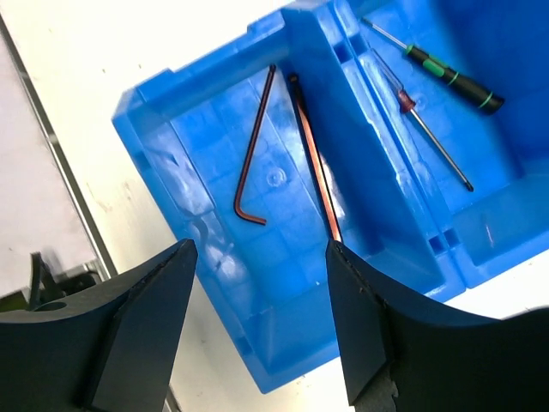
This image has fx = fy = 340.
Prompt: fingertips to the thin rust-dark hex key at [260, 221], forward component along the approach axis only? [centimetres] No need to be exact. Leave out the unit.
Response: 11

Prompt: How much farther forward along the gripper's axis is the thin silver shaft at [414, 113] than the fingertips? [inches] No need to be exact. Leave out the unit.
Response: 7

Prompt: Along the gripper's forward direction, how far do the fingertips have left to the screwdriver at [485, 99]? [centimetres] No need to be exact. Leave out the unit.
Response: 18

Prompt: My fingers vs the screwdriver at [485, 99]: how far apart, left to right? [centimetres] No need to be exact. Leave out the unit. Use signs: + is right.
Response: 19

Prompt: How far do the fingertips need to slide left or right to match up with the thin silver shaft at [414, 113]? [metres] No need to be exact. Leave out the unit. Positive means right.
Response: 0.13

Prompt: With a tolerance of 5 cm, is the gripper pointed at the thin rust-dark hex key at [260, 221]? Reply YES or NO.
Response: NO

